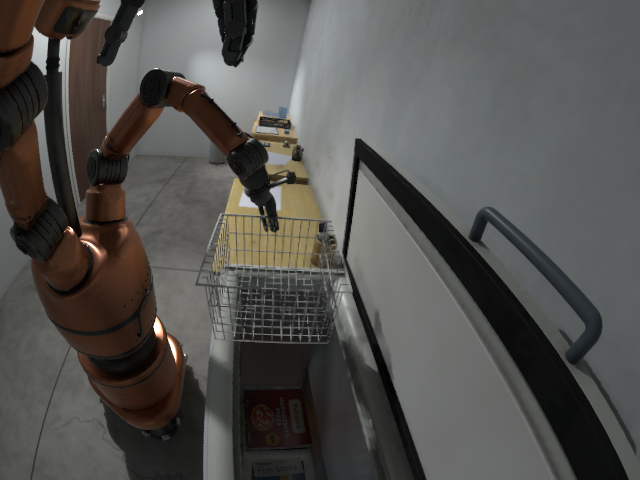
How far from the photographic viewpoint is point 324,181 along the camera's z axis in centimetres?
143.3

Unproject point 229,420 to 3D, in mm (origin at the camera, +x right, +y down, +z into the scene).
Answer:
(-178, 355, 456)

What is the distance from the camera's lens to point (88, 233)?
60.4cm

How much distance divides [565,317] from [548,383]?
0.135 meters

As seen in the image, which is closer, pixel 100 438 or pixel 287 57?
pixel 100 438

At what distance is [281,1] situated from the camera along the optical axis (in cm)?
282.7

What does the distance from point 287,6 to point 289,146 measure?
2413mm

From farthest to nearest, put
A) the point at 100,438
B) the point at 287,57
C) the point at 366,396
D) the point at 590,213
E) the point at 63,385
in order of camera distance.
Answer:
the point at 287,57 → the point at 63,385 → the point at 100,438 → the point at 366,396 → the point at 590,213

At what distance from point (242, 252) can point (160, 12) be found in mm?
4020

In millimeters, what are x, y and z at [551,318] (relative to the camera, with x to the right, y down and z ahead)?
(288, 98, 258)

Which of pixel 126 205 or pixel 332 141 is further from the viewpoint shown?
pixel 126 205

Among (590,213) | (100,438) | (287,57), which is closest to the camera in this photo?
(590,213)

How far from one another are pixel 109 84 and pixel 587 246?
13.154 feet

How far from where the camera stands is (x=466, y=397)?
0.885 ft

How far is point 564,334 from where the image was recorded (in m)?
0.234

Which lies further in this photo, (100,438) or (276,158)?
(276,158)

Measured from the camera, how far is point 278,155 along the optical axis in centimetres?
210.8

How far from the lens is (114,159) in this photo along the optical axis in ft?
2.094

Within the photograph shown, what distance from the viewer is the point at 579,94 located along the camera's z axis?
20.8 cm

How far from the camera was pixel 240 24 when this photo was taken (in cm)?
12.3

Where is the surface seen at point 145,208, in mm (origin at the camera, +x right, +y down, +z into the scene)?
(-1771, -320, 2471)

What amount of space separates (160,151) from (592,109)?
15.292 ft

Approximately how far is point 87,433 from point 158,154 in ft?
13.042
